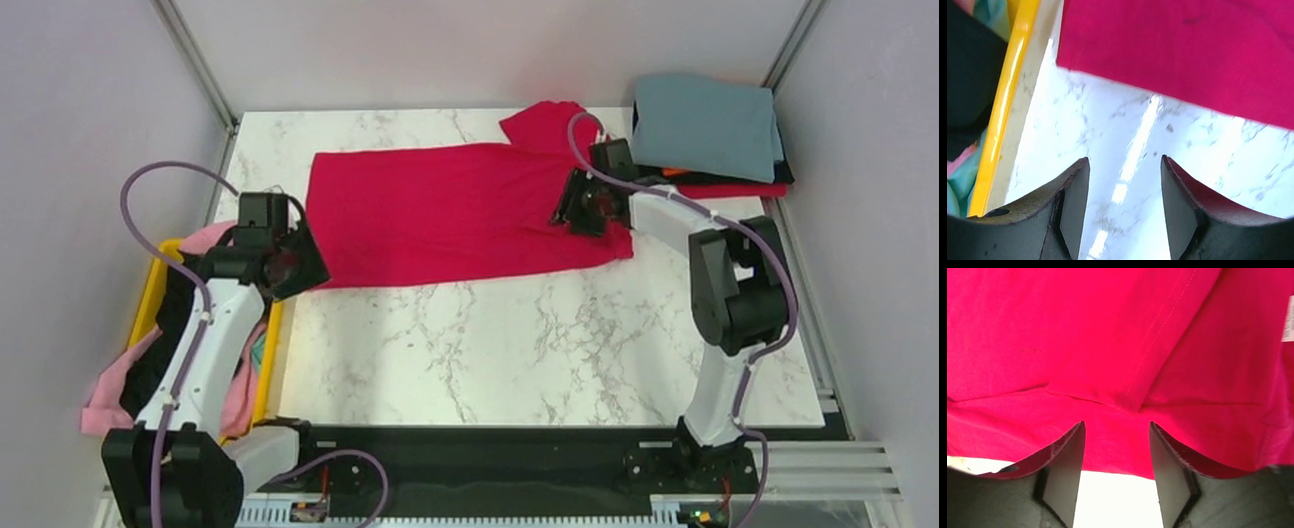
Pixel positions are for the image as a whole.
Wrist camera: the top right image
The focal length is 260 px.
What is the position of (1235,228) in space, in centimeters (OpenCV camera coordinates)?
(2.1, 1.8, 4.7)

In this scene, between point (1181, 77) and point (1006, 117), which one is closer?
point (1006, 117)

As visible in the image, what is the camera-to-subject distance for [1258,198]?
1.108 ft

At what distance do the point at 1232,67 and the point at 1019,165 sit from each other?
251mm

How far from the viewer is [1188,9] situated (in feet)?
0.809

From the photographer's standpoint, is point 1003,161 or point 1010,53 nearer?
point 1010,53

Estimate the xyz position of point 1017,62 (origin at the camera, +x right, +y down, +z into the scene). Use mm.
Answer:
(-73, -48, 186)

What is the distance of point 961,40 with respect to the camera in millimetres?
176

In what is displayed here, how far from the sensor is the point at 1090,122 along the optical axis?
0.273 metres

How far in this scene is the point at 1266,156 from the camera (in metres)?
0.318

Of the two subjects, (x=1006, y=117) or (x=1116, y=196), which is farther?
(x=1116, y=196)

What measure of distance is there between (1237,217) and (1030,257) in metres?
0.052

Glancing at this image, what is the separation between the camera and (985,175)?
0.688 feet

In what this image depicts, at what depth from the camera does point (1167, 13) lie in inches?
9.64

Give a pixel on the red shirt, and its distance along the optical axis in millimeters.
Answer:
[1208, 37], 258 millimeters

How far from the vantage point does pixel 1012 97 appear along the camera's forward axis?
196 mm

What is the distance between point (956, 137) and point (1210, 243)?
18.9cm

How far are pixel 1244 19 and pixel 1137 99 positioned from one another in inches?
5.34
